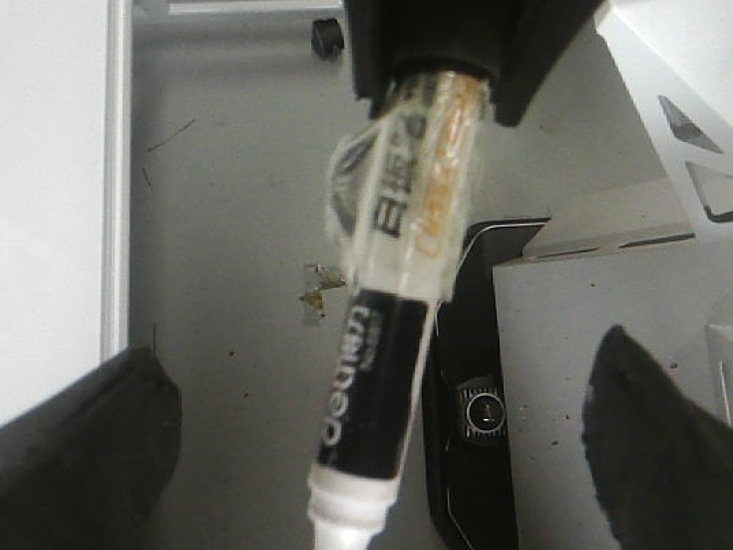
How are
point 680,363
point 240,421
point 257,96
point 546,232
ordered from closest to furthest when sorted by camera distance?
1. point 680,363
2. point 546,232
3. point 240,421
4. point 257,96

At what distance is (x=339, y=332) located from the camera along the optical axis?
41.41 inches

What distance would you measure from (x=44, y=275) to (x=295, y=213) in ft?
2.43

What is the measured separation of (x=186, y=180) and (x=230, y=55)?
0.747 ft

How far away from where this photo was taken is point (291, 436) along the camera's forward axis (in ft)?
3.37

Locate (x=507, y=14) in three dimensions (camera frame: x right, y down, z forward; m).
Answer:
(0.022, -0.040, 0.102)

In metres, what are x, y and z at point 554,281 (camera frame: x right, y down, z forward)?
(0.206, 0.007, 0.727)

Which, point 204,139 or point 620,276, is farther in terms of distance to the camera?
point 204,139

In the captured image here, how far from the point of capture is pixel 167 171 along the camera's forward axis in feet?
3.55

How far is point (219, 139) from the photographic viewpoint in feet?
3.58

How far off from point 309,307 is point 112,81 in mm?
683

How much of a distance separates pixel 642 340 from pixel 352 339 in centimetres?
54.9

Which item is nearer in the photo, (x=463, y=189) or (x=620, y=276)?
(x=463, y=189)

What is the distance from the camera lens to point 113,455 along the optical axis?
0.301ft

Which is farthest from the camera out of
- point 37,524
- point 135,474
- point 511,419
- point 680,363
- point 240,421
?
point 240,421

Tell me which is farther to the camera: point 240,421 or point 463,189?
point 240,421

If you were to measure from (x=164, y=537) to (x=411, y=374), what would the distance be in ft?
3.31

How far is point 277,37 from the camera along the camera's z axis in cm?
112.4

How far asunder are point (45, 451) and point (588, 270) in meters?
0.65

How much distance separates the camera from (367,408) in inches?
4.07

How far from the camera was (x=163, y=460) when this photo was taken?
108mm

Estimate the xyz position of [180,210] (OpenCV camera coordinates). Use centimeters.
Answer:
(-29.5, -10.2, 107.2)

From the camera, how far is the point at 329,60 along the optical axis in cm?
112.2
